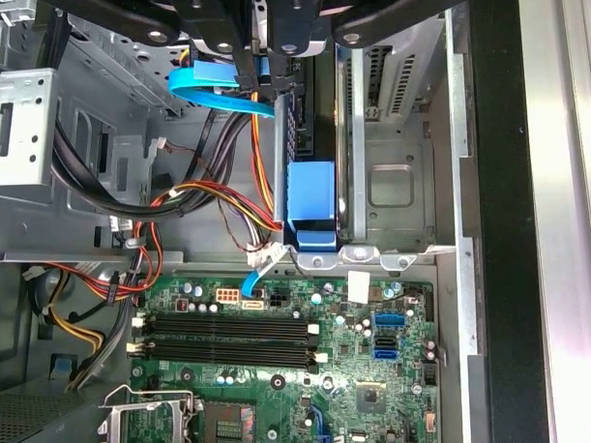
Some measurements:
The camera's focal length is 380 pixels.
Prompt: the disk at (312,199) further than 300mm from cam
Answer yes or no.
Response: no

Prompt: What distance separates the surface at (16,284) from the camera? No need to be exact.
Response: 338mm.

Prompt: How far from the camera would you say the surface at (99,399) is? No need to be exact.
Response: The depth is 298mm.

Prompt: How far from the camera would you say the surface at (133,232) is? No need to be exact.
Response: Around 318mm.

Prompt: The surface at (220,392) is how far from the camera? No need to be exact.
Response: Close to 312mm.

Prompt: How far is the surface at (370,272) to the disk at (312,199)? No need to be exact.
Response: Roughly 153mm.

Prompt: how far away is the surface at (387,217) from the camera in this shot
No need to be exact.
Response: 321mm.

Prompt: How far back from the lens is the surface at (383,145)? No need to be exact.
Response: Approximately 328mm.

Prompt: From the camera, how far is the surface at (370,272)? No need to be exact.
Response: About 307mm from the camera.

